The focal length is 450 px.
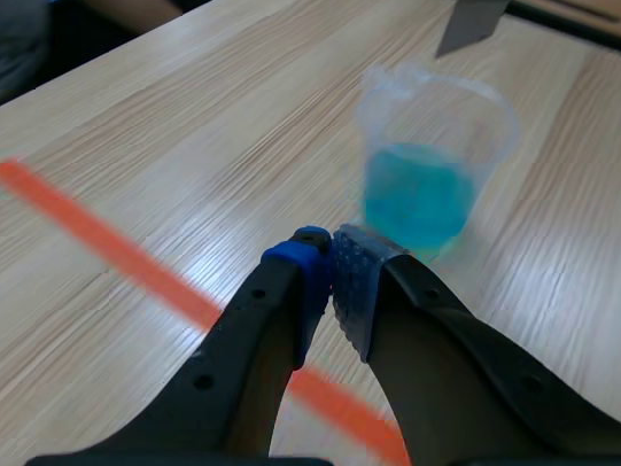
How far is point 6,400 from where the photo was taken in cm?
22.9

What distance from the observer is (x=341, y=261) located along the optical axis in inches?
4.46

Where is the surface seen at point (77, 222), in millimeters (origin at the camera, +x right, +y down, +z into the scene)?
(-161, -7, 305)

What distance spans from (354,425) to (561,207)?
242 mm

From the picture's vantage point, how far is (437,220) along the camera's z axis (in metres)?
0.290

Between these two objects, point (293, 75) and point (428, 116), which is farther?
point (293, 75)

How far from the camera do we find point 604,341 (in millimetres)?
283

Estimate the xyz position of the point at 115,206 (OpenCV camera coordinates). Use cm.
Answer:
(-13.9, -1.9, 31.6)

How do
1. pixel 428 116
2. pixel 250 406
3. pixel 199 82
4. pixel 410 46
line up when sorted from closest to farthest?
pixel 250 406, pixel 428 116, pixel 199 82, pixel 410 46

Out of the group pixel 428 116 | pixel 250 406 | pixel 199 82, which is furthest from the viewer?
pixel 199 82

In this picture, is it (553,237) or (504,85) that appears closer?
(553,237)

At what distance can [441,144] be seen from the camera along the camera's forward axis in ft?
1.068

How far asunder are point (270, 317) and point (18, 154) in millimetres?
349

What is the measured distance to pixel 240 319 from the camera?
77 millimetres

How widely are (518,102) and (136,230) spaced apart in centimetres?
37.1

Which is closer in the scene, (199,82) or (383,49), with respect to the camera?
(199,82)

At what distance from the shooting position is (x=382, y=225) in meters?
0.302

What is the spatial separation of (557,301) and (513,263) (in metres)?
0.036

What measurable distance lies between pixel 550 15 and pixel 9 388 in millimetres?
673

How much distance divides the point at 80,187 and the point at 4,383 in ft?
0.478

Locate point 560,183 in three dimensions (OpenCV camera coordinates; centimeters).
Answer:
(20.5, -4.1, 37.3)

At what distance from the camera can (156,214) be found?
1.034 ft

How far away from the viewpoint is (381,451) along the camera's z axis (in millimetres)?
230
